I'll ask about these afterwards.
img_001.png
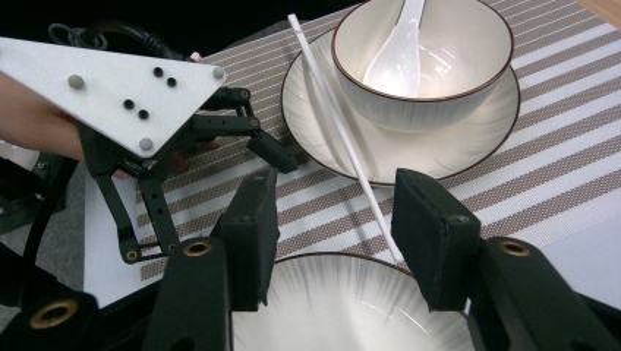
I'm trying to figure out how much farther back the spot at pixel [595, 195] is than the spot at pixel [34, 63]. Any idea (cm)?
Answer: 9.2 cm behind.
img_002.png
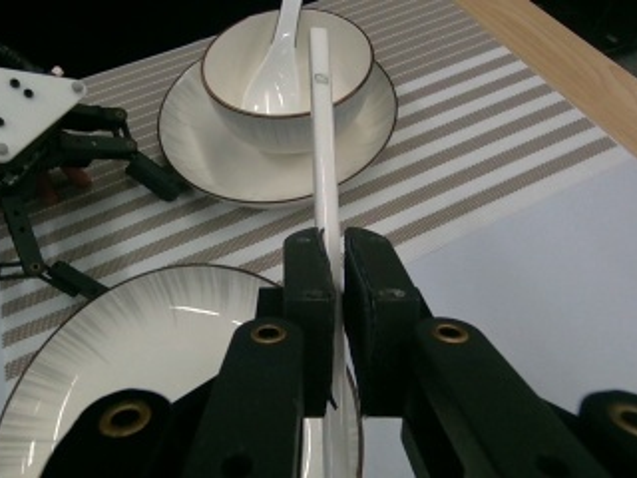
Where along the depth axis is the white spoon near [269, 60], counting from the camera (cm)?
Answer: Roughly 32.1 cm.
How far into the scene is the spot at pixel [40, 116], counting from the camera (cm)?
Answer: Depth: 21.2 cm.
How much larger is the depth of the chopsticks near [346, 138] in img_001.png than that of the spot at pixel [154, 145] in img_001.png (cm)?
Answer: I'd say 9.0 cm.
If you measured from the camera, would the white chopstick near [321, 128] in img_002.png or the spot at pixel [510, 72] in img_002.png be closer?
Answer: The white chopstick near [321, 128] in img_002.png sits closer.
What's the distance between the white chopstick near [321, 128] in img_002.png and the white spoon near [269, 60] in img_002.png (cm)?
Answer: Around 22.5 cm.
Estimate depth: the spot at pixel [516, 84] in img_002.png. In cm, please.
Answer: It's roughly 36.8 cm from the lens.
